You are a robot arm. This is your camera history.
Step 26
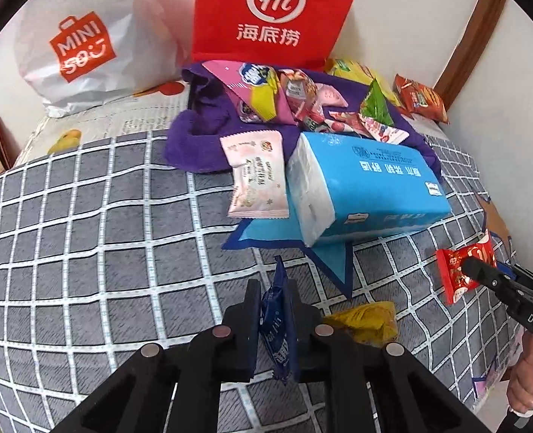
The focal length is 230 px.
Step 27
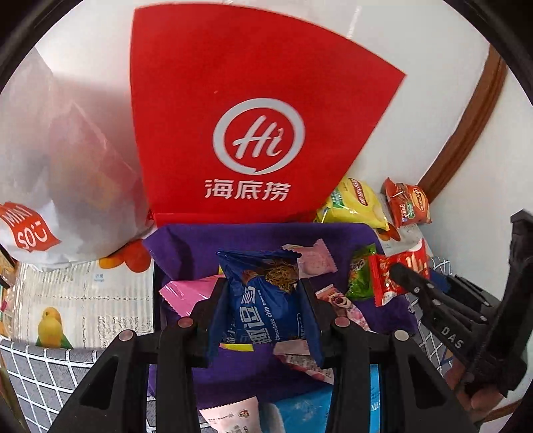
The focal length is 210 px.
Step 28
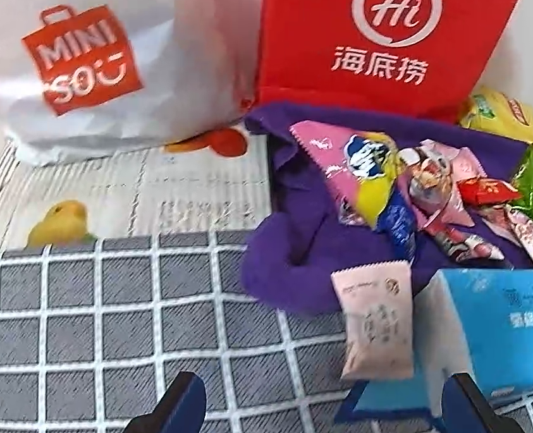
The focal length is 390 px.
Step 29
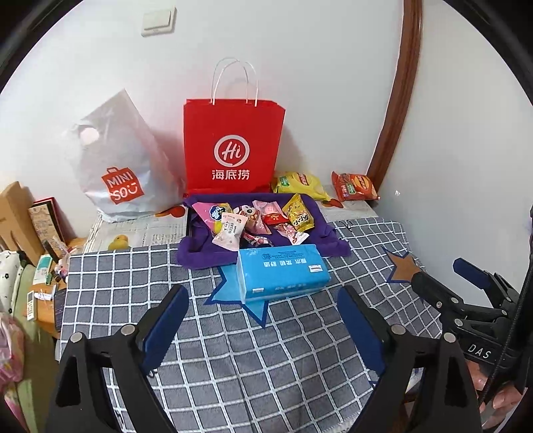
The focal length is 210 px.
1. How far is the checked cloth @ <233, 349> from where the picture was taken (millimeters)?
I'd say 279mm.
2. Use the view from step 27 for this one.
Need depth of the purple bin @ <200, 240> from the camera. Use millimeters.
The depth is 252mm.
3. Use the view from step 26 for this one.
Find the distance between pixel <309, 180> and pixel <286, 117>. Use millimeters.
I get 124mm.
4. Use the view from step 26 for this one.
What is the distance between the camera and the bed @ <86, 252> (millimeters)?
The depth is 148mm.
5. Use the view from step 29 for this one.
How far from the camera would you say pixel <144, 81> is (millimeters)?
Depth: 357mm.
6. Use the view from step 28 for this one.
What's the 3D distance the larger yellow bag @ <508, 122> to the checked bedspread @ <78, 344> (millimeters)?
Around 515mm, point to point.
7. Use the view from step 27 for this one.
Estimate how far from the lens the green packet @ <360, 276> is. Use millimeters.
It's roughly 254mm from the lens.
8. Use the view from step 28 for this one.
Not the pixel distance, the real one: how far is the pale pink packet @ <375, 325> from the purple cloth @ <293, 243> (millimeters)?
roughly 78mm
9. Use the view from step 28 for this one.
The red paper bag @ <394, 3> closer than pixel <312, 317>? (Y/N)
N
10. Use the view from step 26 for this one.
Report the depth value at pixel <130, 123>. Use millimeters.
That's 238mm.
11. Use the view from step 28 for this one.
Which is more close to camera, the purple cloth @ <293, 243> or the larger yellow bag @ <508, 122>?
Going with the purple cloth.
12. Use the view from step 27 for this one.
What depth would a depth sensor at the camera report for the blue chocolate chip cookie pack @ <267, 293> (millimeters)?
Its depth is about 103mm.
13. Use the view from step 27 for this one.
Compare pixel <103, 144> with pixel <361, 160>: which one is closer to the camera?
Looks like pixel <103, 144>.
